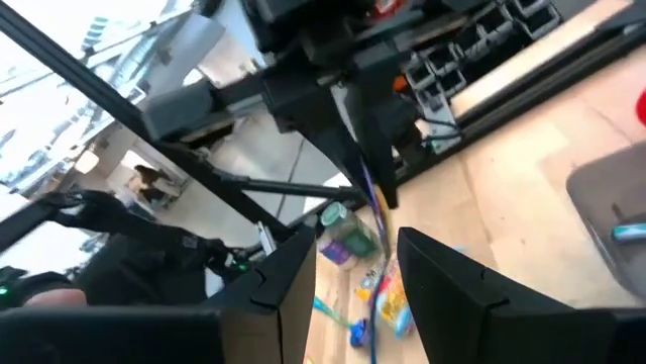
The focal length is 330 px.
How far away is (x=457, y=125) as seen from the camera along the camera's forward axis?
0.590 m

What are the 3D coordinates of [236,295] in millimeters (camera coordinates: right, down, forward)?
(-17, 21, 61)

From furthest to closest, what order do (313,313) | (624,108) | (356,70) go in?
(313,313)
(624,108)
(356,70)

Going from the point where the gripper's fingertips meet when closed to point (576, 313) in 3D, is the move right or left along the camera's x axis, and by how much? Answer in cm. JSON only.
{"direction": "right", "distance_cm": 2.0}

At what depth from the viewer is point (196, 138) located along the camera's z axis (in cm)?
17.6

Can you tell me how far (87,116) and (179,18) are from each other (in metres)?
1.766

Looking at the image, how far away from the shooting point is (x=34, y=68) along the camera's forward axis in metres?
3.258

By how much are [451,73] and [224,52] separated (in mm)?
3672

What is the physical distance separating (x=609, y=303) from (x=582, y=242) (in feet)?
0.223

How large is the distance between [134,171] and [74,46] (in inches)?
67.50

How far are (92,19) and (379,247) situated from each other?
4598 mm

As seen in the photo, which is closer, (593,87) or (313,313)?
(593,87)

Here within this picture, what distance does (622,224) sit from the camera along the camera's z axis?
31.1 cm

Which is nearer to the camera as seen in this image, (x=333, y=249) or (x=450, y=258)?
(x=450, y=258)

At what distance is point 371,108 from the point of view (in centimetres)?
16.5

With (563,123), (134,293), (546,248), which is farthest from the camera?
(134,293)

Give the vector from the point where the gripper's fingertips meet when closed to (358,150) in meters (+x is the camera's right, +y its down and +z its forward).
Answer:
(0.007, -0.036, 0.060)

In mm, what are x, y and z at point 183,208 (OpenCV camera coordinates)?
(-2225, 384, 5101)

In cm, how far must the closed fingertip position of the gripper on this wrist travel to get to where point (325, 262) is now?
55.5

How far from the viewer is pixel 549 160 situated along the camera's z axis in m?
0.427

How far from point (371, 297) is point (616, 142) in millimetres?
353

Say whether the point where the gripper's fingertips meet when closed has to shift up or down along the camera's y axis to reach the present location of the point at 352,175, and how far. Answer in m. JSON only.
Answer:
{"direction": "up", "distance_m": 0.023}

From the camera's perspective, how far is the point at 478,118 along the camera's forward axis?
0.572m

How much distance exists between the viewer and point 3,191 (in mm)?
3761

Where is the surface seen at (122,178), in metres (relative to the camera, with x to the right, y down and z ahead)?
(-2.861, -0.082, 4.576)

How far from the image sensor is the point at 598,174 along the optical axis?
295 mm

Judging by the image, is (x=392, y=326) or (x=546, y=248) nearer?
(x=546, y=248)
